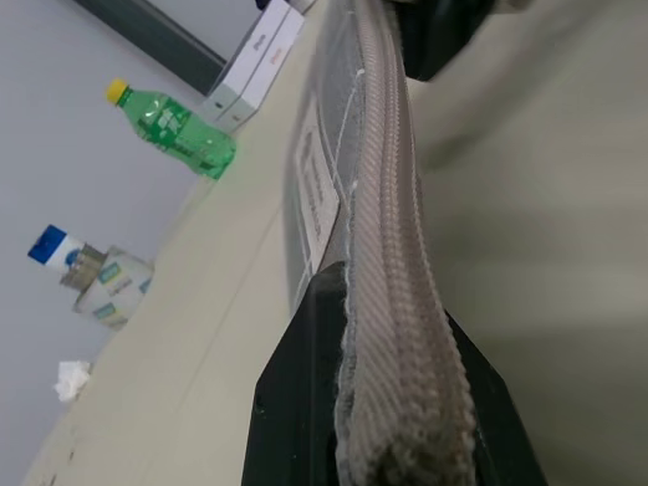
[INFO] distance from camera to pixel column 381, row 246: 0.066 meters.
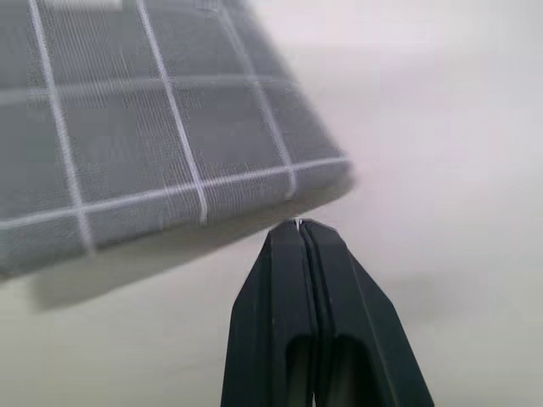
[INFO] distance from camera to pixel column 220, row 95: 0.131 meters.
